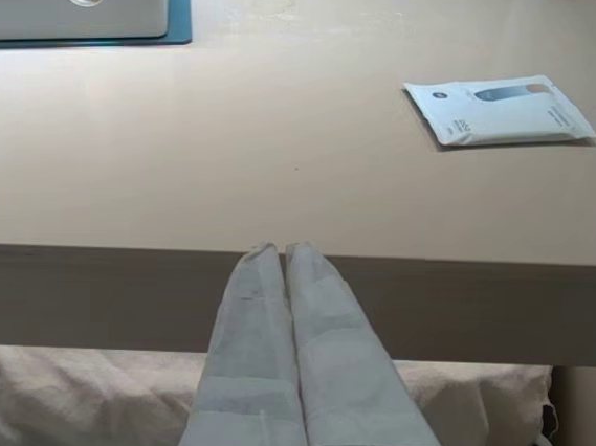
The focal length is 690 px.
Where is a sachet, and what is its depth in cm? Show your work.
Location: (498, 112)
Edge pixels: (422, 116), (576, 107)
Span in pixels = √((576 - 422)² + (116 - 107)²) = 154 px
Real span ≈ 12.3 cm
Depth = focal length · real span / span in pixels = 690 · 12.3 / 154 = 55.1 cm
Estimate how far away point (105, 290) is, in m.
0.444
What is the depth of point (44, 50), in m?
0.620
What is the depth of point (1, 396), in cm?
75.2
